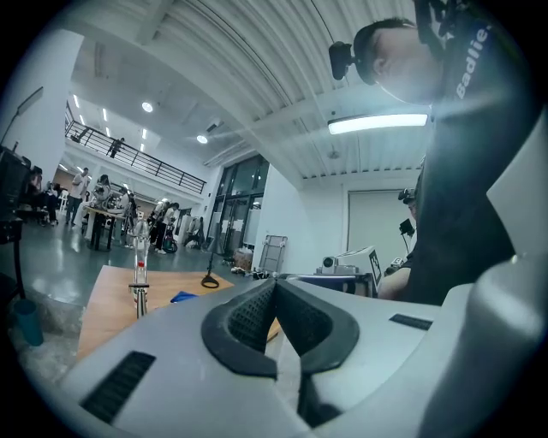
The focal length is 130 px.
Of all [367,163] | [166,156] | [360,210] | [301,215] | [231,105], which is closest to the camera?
[231,105]

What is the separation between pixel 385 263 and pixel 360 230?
86.0 cm

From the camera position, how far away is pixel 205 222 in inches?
225.78

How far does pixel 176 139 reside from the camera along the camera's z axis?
4656 millimetres

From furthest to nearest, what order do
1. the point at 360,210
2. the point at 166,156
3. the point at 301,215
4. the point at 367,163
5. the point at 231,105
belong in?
the point at 166,156
the point at 301,215
the point at 360,210
the point at 367,163
the point at 231,105

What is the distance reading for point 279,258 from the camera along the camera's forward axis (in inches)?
121.18

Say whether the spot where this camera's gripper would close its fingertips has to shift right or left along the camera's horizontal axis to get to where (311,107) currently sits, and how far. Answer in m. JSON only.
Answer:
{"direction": "right", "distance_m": 0.457}

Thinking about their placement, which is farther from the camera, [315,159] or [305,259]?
[305,259]

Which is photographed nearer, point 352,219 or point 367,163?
point 367,163

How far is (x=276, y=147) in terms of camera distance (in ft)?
7.127

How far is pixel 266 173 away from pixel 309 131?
3.205 m

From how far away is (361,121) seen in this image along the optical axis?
1.065 m

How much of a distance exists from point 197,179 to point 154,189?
2157 millimetres

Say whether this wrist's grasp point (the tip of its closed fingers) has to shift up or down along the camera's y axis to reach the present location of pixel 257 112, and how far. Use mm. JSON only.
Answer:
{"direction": "up", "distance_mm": 1559}

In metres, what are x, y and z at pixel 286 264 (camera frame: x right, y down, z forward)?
(0.294, 1.156, 3.004)

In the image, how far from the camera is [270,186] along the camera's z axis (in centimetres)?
396.0

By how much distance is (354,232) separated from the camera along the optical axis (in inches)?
98.04

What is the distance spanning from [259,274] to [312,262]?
48.70 inches

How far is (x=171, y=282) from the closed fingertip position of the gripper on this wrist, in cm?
108.2

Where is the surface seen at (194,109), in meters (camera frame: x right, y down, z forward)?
(-2.827, -3.828, 3.368)

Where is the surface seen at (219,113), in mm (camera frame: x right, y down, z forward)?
(-728, -1388, 1373)

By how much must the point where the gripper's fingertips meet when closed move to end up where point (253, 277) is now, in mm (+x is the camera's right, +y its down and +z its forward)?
(-512, 1390, 2773)

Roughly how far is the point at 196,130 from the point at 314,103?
5.366 meters

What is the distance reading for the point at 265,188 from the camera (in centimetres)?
403.4

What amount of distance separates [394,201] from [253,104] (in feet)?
10.386

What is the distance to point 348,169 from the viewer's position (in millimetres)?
2482
